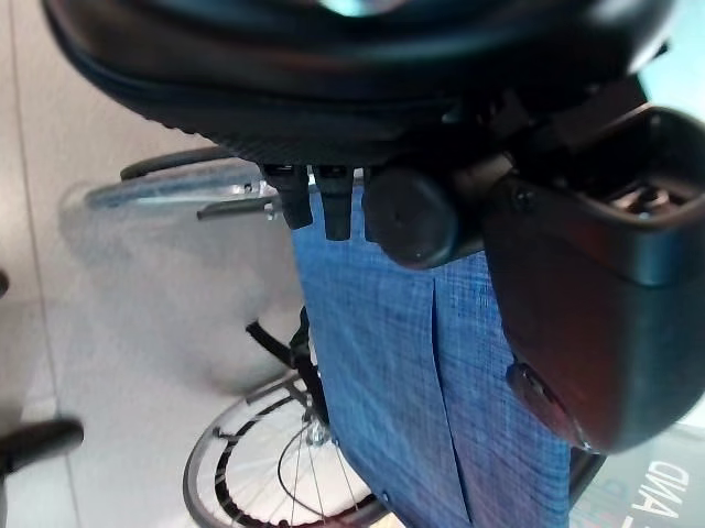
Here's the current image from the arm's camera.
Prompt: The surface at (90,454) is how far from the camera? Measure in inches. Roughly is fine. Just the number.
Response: 24

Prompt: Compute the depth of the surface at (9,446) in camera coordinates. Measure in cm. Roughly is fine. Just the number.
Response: 51

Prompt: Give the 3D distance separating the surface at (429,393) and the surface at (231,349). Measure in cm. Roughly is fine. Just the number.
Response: 64

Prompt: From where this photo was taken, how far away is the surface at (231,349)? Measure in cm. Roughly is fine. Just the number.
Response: 77

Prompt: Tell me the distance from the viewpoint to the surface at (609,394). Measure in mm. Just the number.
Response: 61

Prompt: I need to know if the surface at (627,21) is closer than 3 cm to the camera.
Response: nope

